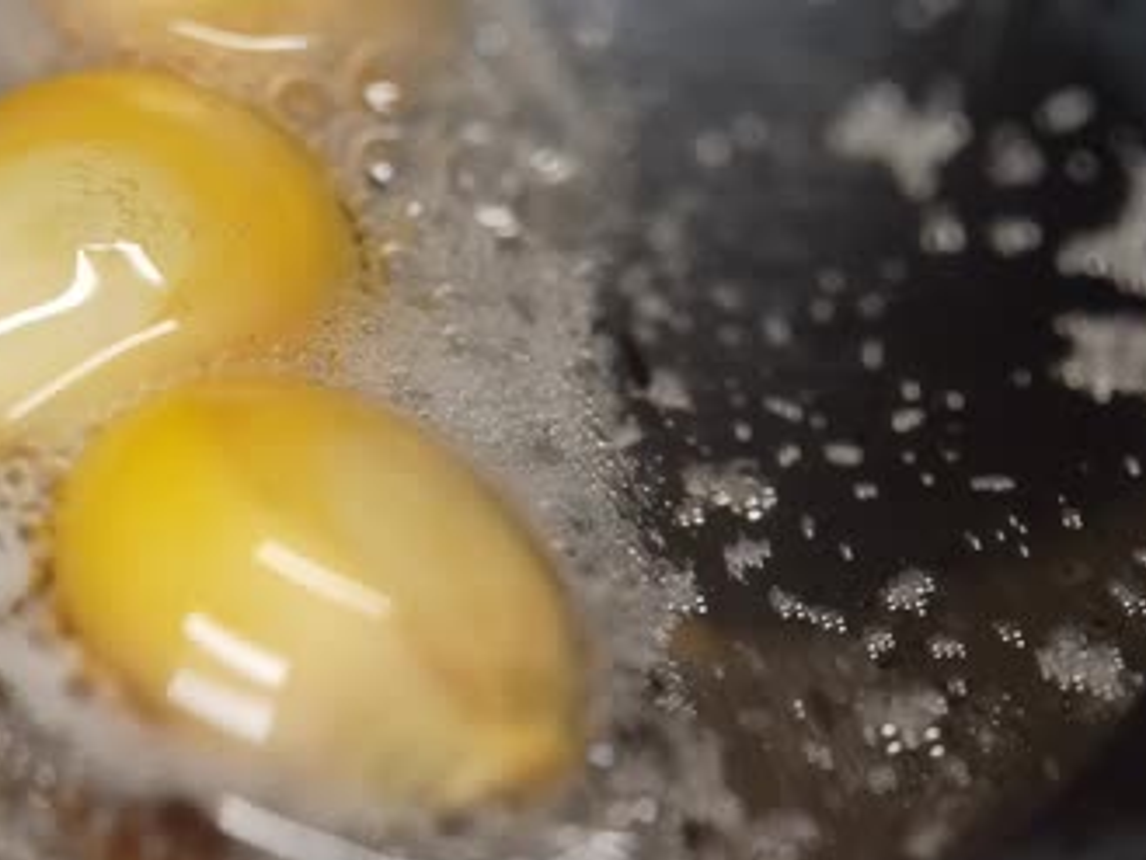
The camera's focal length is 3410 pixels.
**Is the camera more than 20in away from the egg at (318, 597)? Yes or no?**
No.

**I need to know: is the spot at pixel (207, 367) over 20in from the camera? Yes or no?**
No.

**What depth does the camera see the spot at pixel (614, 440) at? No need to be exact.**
~11in.

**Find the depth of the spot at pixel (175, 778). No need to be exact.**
~10in.

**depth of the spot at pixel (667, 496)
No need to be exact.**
~11in.

